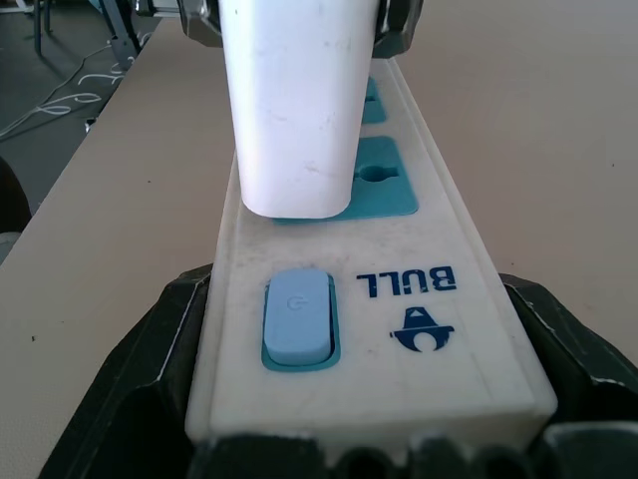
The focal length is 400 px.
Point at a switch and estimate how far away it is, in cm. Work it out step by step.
Position in the image: (295, 317)
Edge pixels: (298, 268), (298, 366)
Size in the image = 366 − 268 = 98 px
Real size ≈ 1.8 cm
Distance from the camera = focal length × real size / size in the image = 400 × 1.8 / 98 = 7.3 cm
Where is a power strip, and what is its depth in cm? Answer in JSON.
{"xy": [400, 300], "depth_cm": 7.3}
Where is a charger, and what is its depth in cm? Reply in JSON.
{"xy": [295, 110], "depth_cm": 6.9}
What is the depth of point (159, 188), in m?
0.172
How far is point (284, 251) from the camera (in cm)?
8.2
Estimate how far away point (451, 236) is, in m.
0.083
